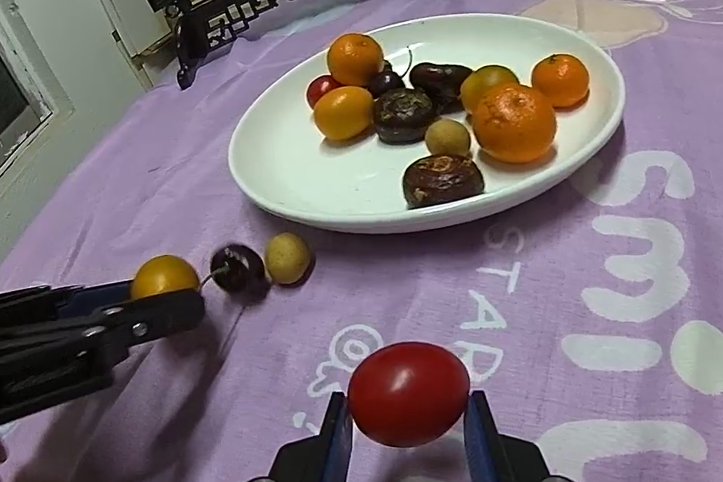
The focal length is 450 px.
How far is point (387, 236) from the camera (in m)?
0.23
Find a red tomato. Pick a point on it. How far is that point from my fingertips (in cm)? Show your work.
Where the fingertips would meet: pixel (415, 416), depth ≈ 12.9 cm
Red tomato: pixel (411, 390), depth ≈ 10.9 cm
Ahead = object depth − fingertip depth = 10.9 − 12.9 = -2.0 cm
Right of the fingertips ≈ -0.1 cm
Down from the fingertips ≈ -1.3 cm
Straight-line distance = √(ahead² + right² + down²) = √((-2.0)² + (-0.1)² + (-1.3)²) = 2.4 cm
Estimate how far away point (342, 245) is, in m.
0.23
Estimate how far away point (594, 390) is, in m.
0.15
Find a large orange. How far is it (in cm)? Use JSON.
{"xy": [516, 121], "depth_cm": 20.7}
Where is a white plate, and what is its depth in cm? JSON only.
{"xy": [282, 160], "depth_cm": 28.2}
